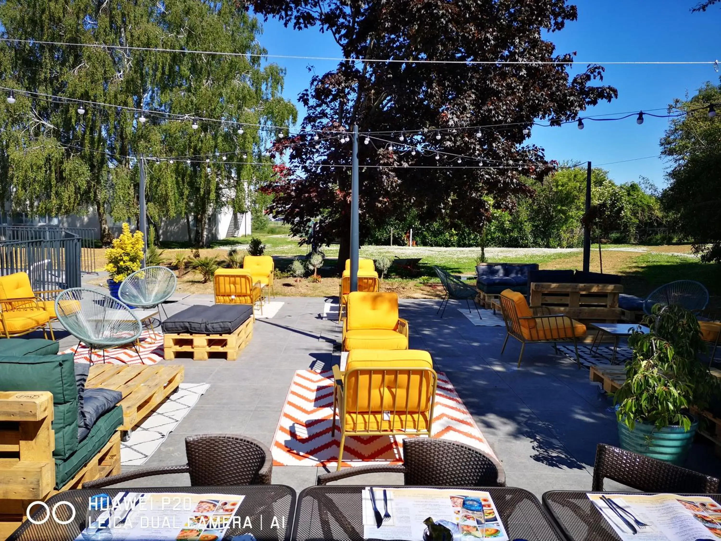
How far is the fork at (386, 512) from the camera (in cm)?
172.1
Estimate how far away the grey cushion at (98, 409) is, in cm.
321.1
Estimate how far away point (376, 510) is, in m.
1.727
